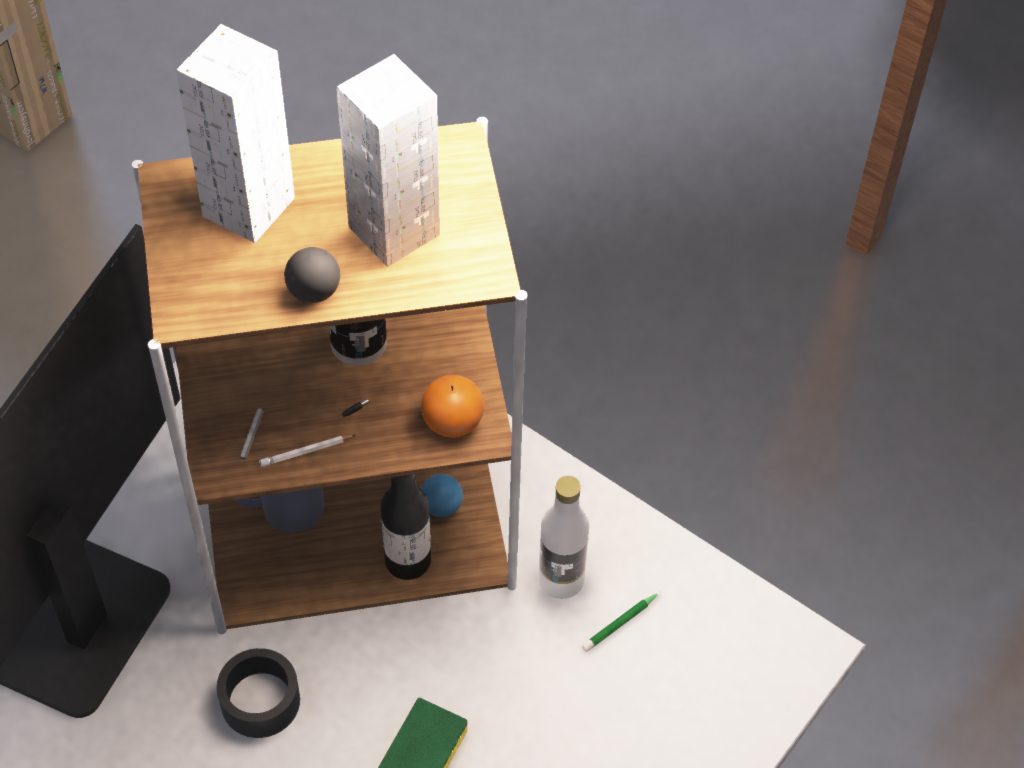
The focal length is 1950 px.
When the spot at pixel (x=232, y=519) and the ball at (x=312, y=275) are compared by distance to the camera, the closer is the ball at (x=312, y=275).
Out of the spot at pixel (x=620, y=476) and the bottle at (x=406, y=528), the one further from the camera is the spot at pixel (x=620, y=476).
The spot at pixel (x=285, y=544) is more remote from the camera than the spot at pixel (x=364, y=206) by 0.56 metres.
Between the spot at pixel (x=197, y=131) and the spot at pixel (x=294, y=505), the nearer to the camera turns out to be the spot at pixel (x=197, y=131).
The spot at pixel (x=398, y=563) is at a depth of 2.48 metres.
